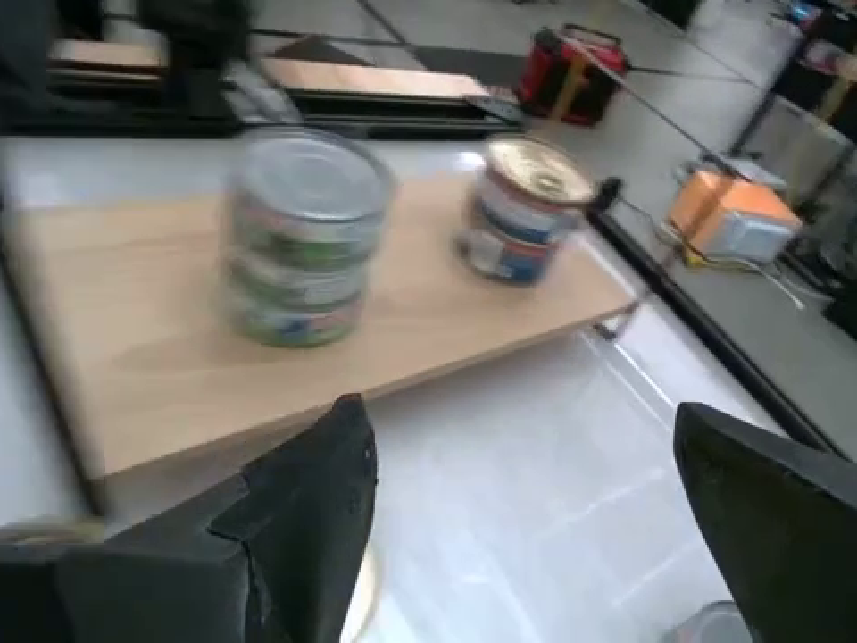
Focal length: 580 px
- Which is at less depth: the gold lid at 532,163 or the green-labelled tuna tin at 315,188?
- the green-labelled tuna tin
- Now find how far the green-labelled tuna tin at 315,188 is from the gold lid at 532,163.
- 18.6 cm
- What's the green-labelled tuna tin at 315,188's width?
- 7.2 cm
